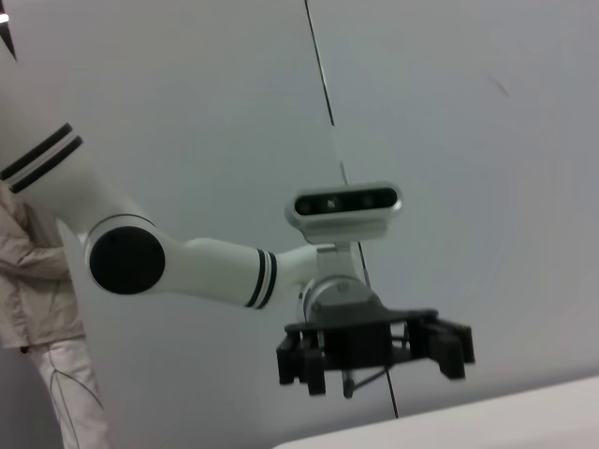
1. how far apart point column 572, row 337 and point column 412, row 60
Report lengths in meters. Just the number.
0.443
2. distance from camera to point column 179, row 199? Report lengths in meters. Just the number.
0.777
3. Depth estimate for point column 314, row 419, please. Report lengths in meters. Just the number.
0.777
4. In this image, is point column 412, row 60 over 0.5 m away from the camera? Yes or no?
yes
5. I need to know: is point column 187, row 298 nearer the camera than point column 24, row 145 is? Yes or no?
no
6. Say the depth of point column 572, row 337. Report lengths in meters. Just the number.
0.796
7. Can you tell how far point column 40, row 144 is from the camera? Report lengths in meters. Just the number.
0.434
